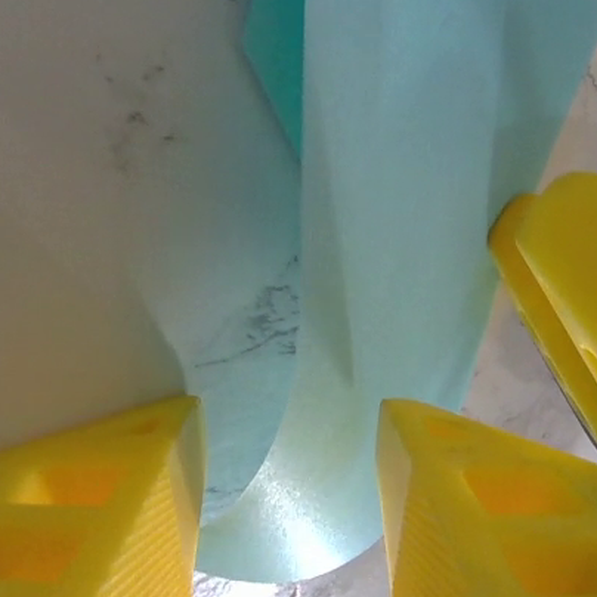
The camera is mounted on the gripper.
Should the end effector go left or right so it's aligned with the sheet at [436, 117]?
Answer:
right
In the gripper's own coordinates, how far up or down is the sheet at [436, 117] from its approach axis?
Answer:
up: 42 millimetres
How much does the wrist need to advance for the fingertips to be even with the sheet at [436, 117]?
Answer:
34 millimetres
